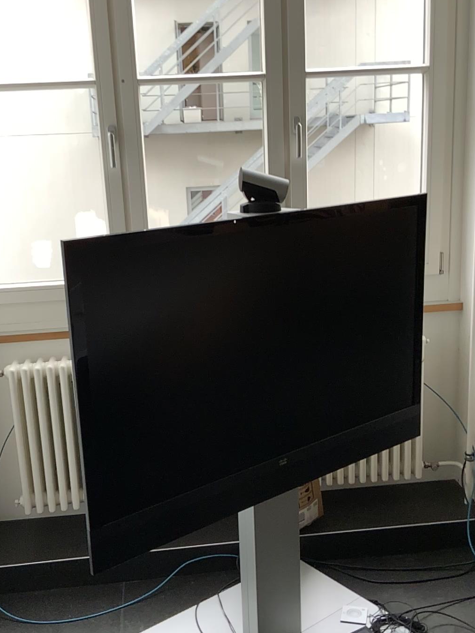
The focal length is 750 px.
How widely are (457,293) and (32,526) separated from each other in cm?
192

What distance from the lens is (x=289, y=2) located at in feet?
8.93

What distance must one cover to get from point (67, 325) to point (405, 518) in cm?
181

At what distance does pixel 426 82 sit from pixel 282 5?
2.11 ft

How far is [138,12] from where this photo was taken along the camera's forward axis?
106 inches

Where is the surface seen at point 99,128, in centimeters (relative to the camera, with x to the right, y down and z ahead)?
(-50, -69, 272)

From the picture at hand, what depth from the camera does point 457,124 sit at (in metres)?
2.90

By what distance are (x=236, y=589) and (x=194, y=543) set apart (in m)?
0.29

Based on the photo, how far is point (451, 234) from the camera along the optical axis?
3015 millimetres

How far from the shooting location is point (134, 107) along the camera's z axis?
9.00ft

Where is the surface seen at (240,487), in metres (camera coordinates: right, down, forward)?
(0.01, 0.49, 2.13)

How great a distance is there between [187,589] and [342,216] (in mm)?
1443

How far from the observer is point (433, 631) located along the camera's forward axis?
2.44 metres

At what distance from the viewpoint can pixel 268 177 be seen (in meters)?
2.13

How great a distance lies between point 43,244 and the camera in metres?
2.85

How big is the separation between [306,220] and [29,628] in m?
1.67

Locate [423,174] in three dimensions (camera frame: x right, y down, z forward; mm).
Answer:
(740, -567, 3004)

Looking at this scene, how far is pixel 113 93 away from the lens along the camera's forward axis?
2.70 meters
